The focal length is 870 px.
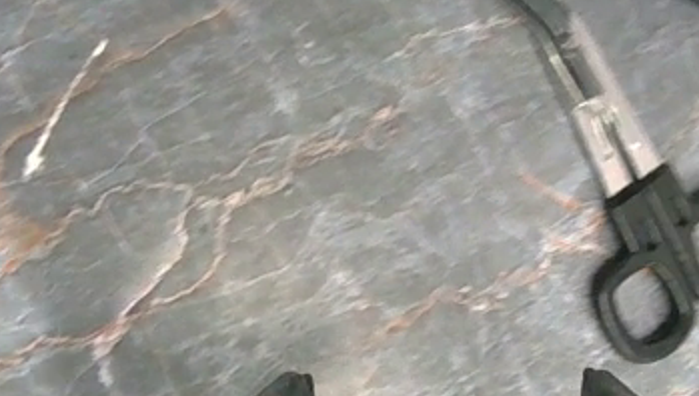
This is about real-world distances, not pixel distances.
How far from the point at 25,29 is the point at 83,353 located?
6.8cm

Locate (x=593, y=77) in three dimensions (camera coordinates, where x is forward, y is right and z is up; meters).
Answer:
(0.240, 0.069, 0.034)

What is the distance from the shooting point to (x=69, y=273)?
0.19 metres

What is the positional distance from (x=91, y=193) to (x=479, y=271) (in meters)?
0.10

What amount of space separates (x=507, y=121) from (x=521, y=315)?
0.05 metres

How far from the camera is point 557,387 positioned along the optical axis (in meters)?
0.23

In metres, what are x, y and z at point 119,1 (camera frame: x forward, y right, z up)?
(0.198, -0.048, 0.042)

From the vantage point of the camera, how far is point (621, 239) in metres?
0.24

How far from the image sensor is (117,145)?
0.20 metres

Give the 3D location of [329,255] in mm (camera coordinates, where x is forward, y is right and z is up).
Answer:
(209, -4, -14)

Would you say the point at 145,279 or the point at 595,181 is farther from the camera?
the point at 595,181

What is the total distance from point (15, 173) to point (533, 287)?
0.417ft

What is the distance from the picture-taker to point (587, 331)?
0.23 m

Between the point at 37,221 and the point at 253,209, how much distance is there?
0.04 meters

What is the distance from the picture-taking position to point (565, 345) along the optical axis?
23.0 cm

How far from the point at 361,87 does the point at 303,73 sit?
0.01m

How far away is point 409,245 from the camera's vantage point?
0.22 m

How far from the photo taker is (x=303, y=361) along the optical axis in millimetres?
205

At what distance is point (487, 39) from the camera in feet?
0.75
